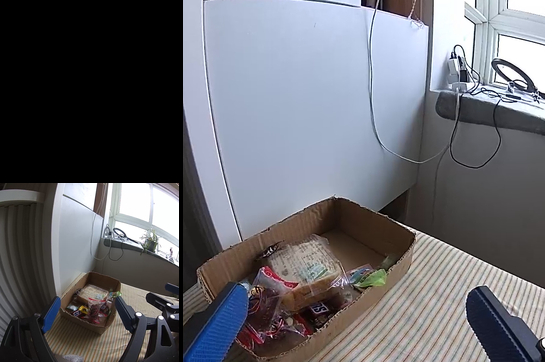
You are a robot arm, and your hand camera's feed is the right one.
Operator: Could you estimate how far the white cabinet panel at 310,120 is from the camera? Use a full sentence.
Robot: The distance from the camera to the white cabinet panel at 310,120 is 17 in.
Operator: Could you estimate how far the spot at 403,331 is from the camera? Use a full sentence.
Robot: The distance from the camera to the spot at 403,331 is 11 in.
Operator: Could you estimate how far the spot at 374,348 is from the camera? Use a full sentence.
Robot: The distance from the camera to the spot at 374,348 is 10 in.
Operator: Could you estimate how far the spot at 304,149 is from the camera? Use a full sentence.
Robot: The distance from the camera to the spot at 304,149 is 18 in.
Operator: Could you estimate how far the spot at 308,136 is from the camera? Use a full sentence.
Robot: The distance from the camera to the spot at 308,136 is 18 in.
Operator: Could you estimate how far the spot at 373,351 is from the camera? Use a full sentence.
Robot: The distance from the camera to the spot at 373,351 is 10 in.
